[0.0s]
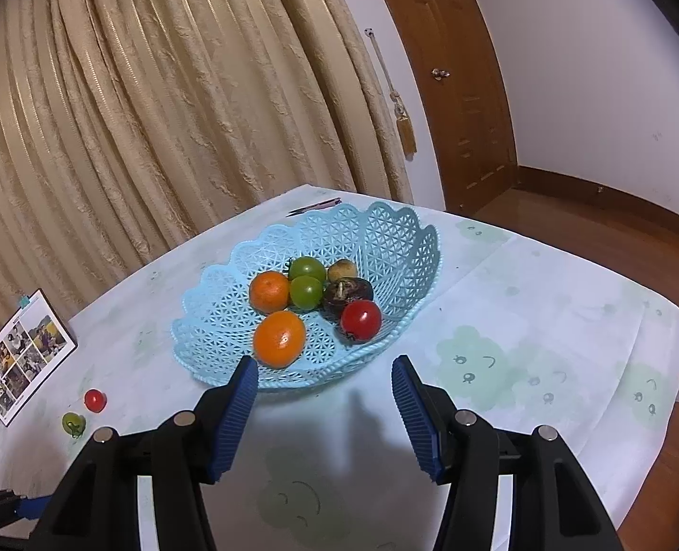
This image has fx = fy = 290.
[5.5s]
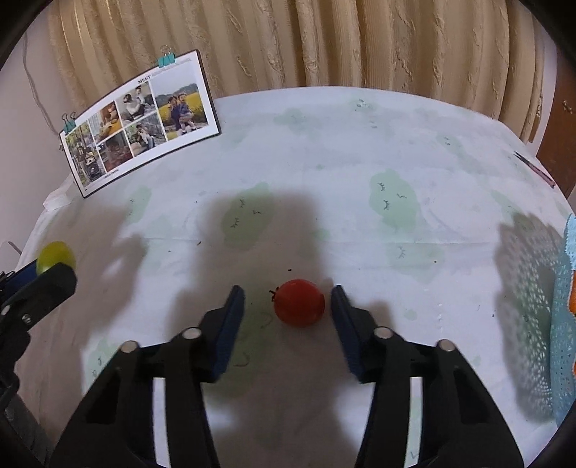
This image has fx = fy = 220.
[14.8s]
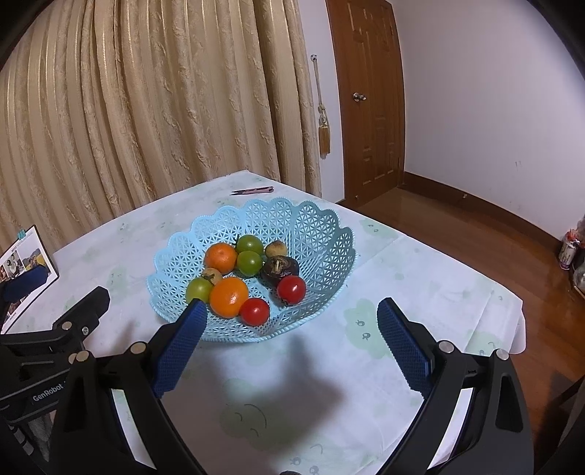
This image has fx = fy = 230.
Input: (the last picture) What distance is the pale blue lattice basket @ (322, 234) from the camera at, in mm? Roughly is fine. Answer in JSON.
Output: {"answer_mm": 263}
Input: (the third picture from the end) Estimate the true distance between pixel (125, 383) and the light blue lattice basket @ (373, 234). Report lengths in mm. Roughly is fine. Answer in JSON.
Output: {"answer_mm": 315}
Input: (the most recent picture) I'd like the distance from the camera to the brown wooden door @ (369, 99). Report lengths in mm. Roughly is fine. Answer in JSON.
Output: {"answer_mm": 1486}
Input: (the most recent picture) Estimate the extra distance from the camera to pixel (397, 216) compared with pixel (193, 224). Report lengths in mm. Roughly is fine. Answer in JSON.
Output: {"answer_mm": 1545}
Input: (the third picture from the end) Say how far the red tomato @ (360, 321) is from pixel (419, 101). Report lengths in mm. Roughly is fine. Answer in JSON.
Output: {"answer_mm": 1518}
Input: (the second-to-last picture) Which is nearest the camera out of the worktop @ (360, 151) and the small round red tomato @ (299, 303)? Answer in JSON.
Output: {"answer": "small round red tomato"}
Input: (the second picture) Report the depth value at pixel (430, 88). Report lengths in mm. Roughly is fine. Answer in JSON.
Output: {"answer_mm": 488}
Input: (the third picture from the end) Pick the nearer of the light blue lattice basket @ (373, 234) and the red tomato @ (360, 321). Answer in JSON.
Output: {"answer": "red tomato"}
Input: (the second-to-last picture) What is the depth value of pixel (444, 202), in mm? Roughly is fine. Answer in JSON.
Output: {"answer_mm": 156}
